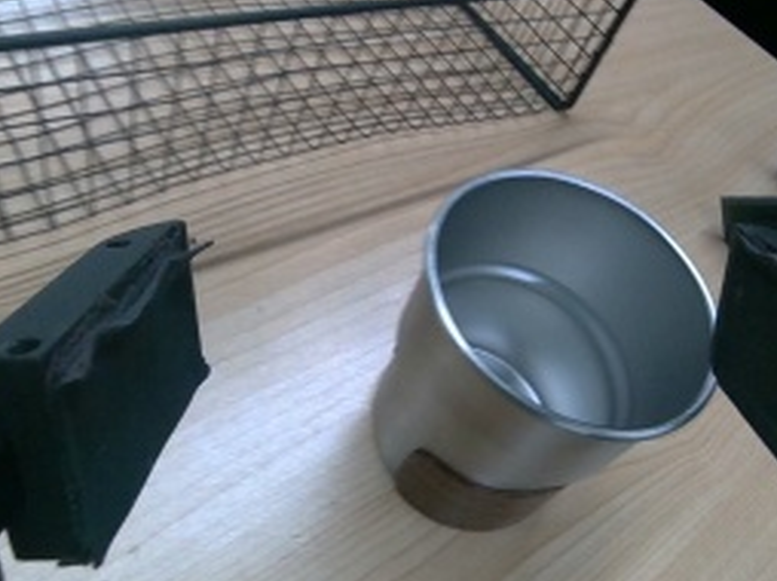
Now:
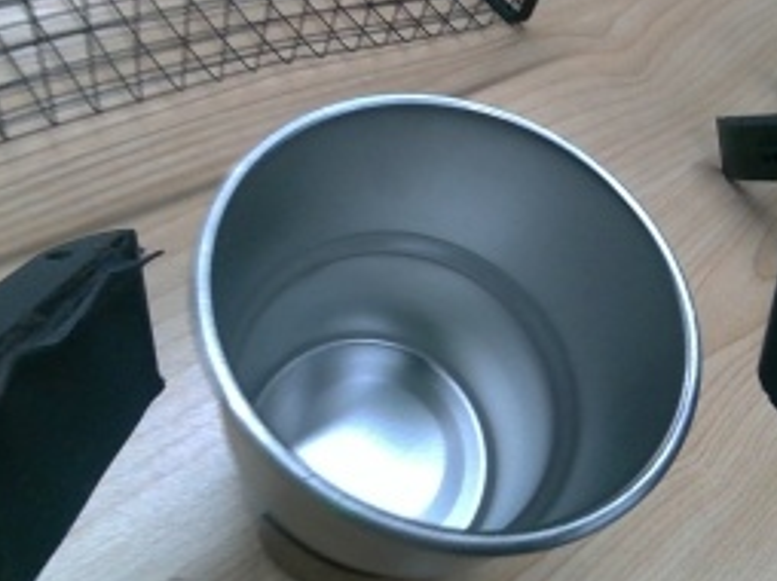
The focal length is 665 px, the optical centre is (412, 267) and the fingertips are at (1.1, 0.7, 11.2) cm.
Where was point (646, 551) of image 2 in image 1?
[667, 516]
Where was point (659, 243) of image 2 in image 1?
[693, 272]
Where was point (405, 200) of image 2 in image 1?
[514, 238]
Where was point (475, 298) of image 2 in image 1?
[554, 312]
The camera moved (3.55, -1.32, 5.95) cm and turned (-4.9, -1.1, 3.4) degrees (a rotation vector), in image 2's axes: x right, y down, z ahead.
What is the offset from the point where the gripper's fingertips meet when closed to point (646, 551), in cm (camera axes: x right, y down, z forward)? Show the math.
Same point in image 1: (667, 516)
Lens distortion: small
Corrected for the turn = (667, 516) rotated by (4.9, 1.1, -3.4) degrees = (687, 439)
Shift in y = 439 − 551 = -112 px
Pixels from centre = 439 − 267 = 172 px
Depth = (focal length × move down − pixels from centre × move ahead) / shift = (665 × (-1.32) − 172 × 5.95) / (-112) = (-877.8 − 1023.4) / (-112) = -1901.2 / (-112) = 17.0 cm
Right of the camera = (x − centre x) × depth / focal length = (646 − 412) × 17.0 / 665 = 6.0 cm
Down from the camera = (y − centre y) × depth / focal length = (551 − 267) × 17.0 / 665 = 7.3 cm
Offset = (right, down, depth) − fingertips = (6.0, 7.3, 17.0) − (1.1, 0.7, 11.2) = (4.9, 6.6, 5.8) cm
Between the fingers? no
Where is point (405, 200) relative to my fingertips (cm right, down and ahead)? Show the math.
Same point in image 1: (514, 238)
Lens distortion: small
Corrected for the turn = (514, 238) rotated by (4.9, 1.1, -3.4) degrees = (524, 174)
Shift in x = 524 − 405 = 119 px
Pixels from centre = 524 − 412 = 112 px
Depth = (focal length × move right − pixels from centre × move ahead) / shift = (665 × 3.55 − 112 × 5.95) / 119 = (2360.75 − 666.4) / 119 = 1694.35 / 119 = 14.2 cm
Right of the camera = (x − centre x) × depth / focal length = (405 − 412) × 14.2 / 665 = -0.1 cm
Down from the camera = (y − centre y) × depth / focal length = (200 − 267) × 14.2 / 665 = -1.4 cm
Offset = (right, down, depth) − fingertips = (-0.1, -1.4, 14.2) − (1.1, 0.7, 11.2) = (-1.2, -2.1, 3.0) cm
Between the fingers? no
